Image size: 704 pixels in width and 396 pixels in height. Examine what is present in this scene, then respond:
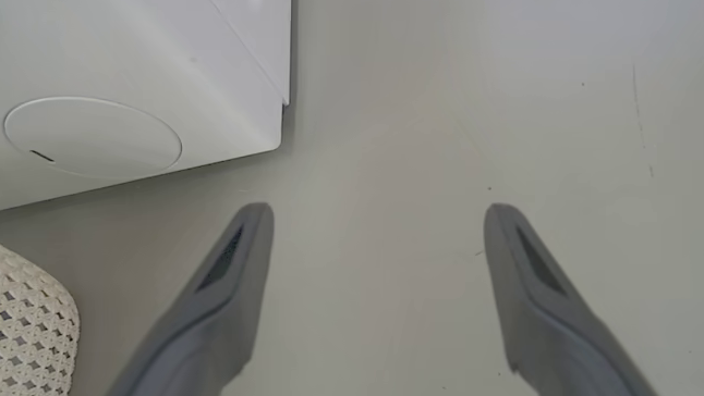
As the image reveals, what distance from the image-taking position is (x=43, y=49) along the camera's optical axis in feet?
0.87

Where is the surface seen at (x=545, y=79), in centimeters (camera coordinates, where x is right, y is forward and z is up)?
(13.0, 35.0, 7.9)

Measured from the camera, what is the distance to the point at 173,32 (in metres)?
0.28

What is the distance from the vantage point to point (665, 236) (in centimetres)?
28.7

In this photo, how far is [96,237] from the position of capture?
0.43 m

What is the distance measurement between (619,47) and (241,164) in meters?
0.28

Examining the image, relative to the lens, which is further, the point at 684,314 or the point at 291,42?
the point at 291,42

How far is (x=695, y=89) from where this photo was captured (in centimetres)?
31.3

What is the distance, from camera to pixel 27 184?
0.40 meters

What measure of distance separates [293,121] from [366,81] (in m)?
0.06

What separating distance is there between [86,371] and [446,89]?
1.033 feet

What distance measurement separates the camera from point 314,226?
36.5 cm

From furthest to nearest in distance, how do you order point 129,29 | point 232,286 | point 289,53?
point 289,53 → point 129,29 → point 232,286

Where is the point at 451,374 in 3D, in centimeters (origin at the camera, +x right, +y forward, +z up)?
(5.3, 29.8, -9.3)

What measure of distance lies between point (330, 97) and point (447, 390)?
0.722 feet

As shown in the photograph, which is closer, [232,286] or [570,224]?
[232,286]

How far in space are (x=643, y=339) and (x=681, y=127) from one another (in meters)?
0.13

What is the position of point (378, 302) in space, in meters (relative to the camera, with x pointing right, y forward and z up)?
(0.016, 0.328, -0.062)

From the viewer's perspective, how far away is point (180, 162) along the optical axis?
15.17 inches

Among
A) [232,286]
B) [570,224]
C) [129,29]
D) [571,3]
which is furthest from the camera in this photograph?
[571,3]

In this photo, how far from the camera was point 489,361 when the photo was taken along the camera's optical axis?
294mm

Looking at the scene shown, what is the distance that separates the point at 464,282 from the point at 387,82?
0.526 ft

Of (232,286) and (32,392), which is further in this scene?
(32,392)
